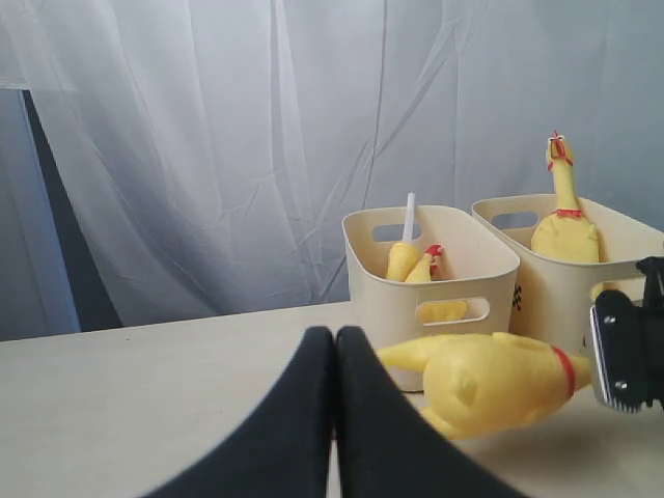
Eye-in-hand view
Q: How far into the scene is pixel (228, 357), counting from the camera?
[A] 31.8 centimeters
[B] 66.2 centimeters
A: [B]
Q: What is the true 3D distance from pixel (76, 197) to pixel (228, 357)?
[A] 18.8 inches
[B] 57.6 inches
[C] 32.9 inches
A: [A]
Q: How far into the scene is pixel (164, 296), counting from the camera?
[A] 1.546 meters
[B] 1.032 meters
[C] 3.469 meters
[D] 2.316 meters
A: [B]
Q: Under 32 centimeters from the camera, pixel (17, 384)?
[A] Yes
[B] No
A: [B]
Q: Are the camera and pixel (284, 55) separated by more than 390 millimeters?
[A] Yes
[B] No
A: [A]
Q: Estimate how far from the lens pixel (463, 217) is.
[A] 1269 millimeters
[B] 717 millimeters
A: [B]
